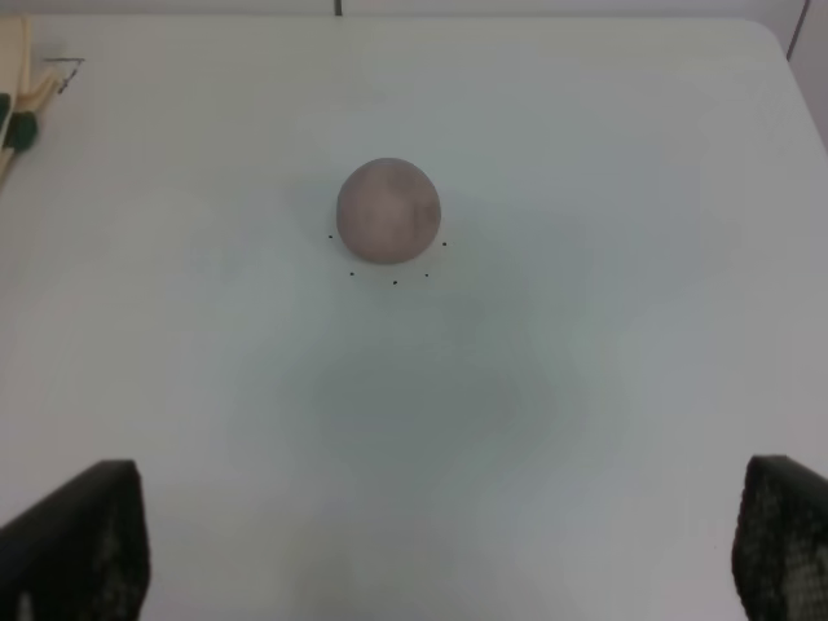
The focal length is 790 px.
Side to side, the width of the peach seen at column 387, row 208 is about 2.6 inches.
